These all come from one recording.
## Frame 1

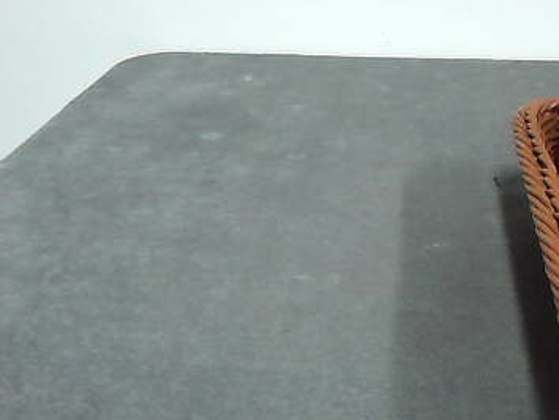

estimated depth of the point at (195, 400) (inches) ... 11.7
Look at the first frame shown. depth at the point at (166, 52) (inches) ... 29.7
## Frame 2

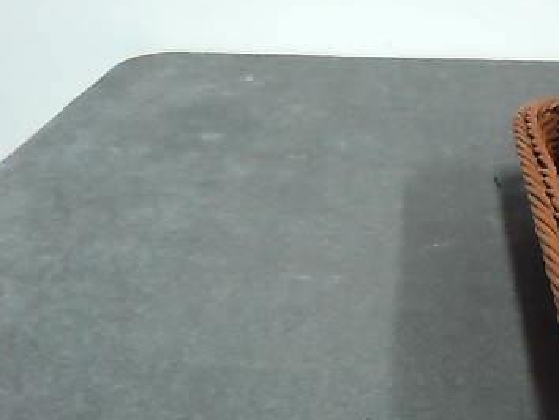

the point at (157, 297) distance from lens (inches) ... 14.4
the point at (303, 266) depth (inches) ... 15.2
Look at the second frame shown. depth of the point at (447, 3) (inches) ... 26.9
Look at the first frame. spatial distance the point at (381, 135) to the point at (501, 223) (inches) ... 6.1
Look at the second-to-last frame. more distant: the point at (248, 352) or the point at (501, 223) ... point at (501, 223)
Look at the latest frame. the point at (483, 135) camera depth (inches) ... 21.2
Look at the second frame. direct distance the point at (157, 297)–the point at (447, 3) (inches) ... 17.9
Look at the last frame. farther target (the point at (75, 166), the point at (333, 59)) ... point at (333, 59)
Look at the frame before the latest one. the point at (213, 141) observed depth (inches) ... 21.4
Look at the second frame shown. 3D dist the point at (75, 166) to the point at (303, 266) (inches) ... 8.1
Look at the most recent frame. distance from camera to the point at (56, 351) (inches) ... 13.1
